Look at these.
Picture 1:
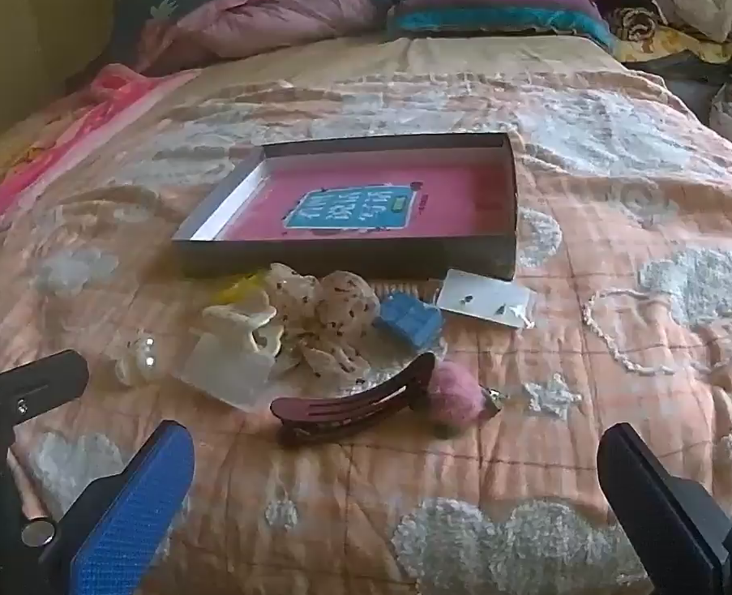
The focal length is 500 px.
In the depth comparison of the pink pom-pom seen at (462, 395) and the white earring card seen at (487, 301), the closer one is the pink pom-pom.
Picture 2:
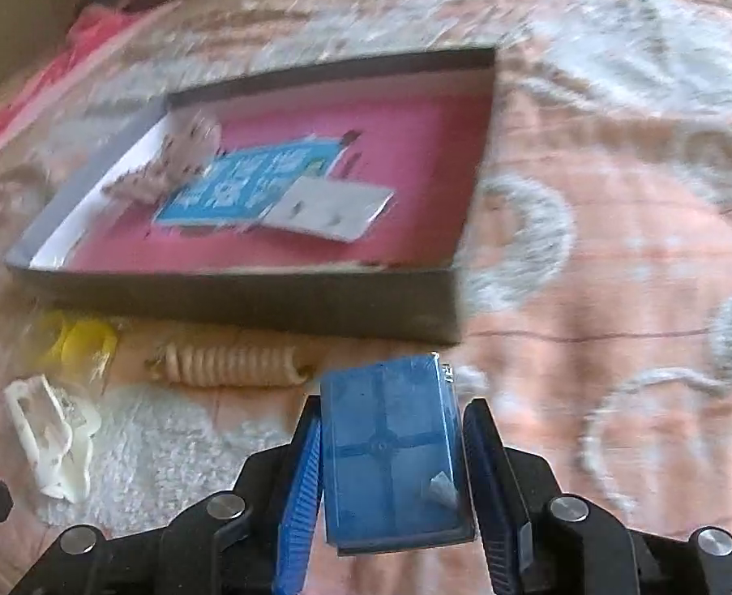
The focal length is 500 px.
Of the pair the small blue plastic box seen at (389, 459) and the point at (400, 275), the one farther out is the point at (400, 275).
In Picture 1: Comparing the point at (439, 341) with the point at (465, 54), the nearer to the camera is the point at (439, 341).
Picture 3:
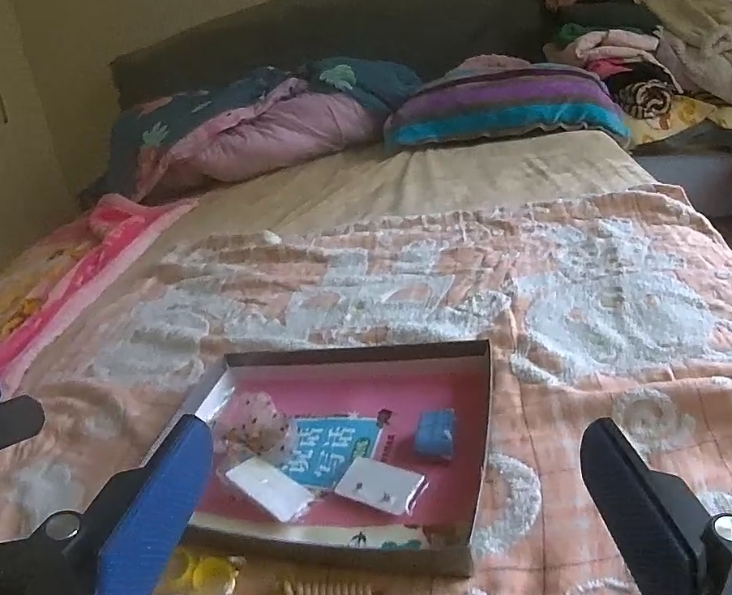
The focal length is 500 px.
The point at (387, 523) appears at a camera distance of 35 cm.
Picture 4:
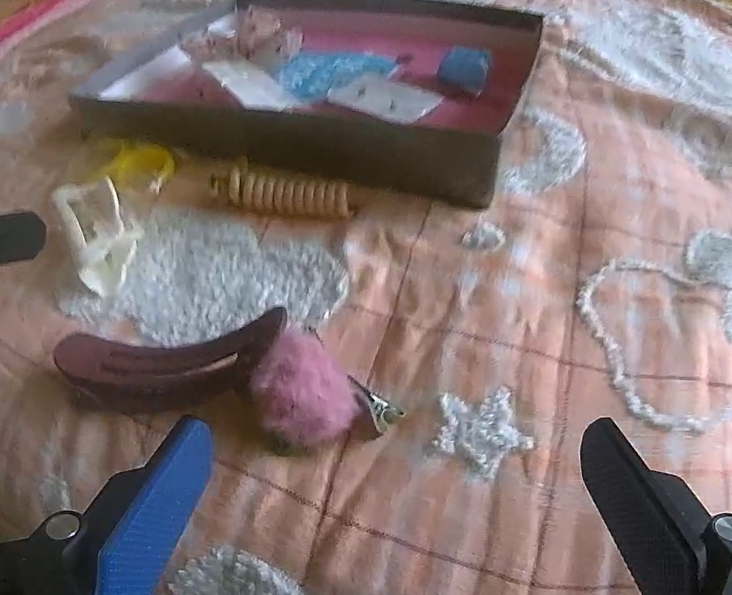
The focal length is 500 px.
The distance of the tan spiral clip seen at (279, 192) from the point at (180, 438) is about 16 cm.
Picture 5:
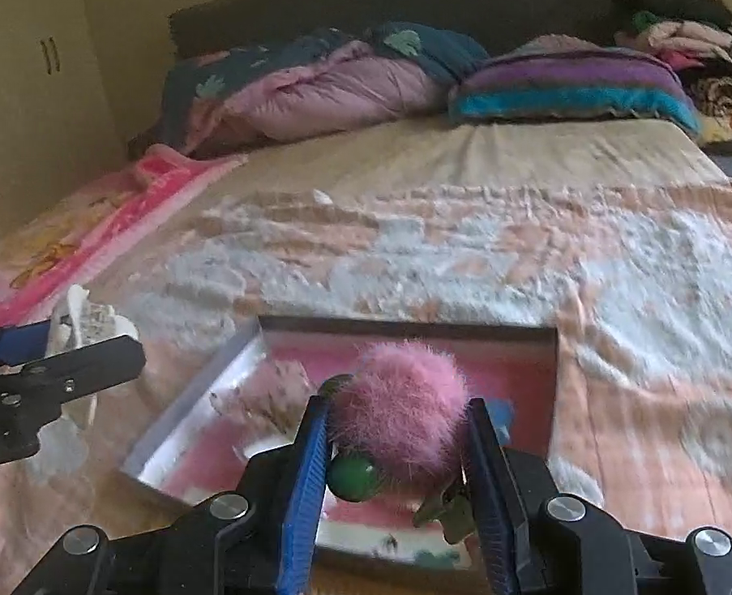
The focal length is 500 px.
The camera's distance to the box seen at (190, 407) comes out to 42 cm.
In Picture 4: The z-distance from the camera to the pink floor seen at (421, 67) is 34 cm.
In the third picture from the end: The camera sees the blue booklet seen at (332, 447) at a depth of 43 cm.
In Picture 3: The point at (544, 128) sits 116 cm from the camera.
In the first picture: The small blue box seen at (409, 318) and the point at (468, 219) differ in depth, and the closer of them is the small blue box seen at (409, 318).
